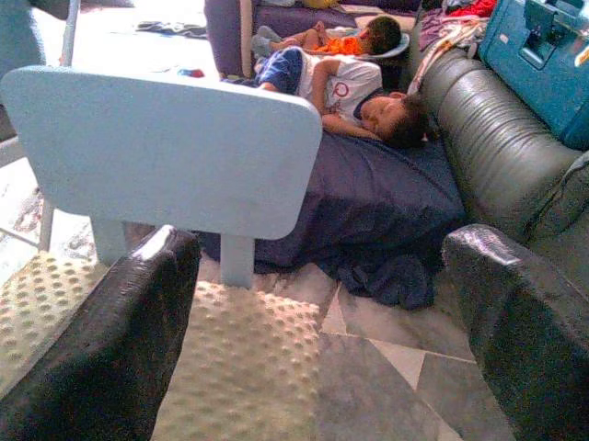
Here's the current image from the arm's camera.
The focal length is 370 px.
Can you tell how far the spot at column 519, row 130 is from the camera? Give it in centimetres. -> It's 84.7 centimetres away.
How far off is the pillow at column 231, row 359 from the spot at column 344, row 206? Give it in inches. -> Close to 23.0 inches.
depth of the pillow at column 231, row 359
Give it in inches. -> 16.6 inches from the camera.
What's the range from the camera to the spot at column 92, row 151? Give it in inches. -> Estimated at 17.6 inches.
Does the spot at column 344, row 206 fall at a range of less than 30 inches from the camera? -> No.
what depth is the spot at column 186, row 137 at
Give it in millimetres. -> I'd estimate 433 millimetres.
